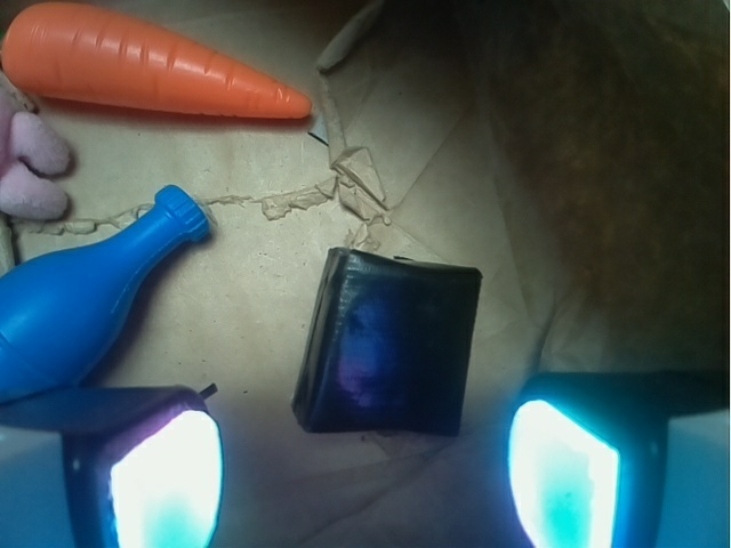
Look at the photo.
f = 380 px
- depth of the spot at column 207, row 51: 10.3 centimetres
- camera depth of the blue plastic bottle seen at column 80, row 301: 8.8 centimetres
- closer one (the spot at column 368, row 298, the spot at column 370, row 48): The spot at column 368, row 298
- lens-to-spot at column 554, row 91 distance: 11.0 centimetres
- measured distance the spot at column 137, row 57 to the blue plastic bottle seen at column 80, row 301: 6.8 centimetres
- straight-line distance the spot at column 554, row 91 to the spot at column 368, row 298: 8.7 centimetres
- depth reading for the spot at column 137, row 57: 9.8 centimetres
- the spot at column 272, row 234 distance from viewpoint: 11.9 centimetres
